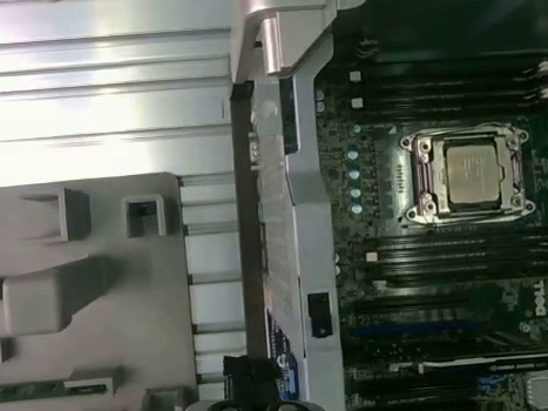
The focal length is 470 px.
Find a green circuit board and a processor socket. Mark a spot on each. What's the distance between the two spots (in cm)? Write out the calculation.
Green circuit board: at (482, 278), depth ≈ 35.7 cm
Processor socket: at (466, 167), depth ≈ 35.3 cm
Difference in the image plane ≈ 8.7 cm
Depth difference = 35.7 - 35.3 = 0.4 cm
Total distance = sqrt(difference in the image plane^2 + depth difference^2) = sqrt(8.7^2 + 0.4^2) = 8.7 cm
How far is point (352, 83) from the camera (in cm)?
35.4
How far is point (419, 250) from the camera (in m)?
0.357
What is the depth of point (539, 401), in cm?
34.6
